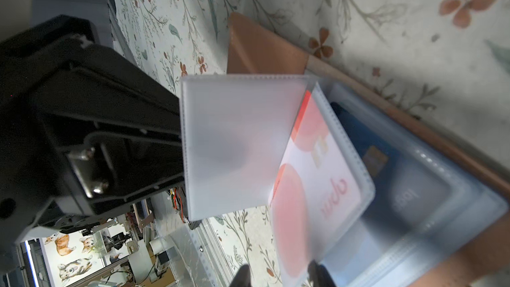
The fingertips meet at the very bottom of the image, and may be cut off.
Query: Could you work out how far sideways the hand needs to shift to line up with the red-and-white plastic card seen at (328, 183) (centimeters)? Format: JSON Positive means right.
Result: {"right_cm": 1.5}
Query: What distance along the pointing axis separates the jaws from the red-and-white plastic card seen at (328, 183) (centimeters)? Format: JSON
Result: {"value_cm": 0.6}
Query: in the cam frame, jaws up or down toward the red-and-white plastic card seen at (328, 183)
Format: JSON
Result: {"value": "up"}
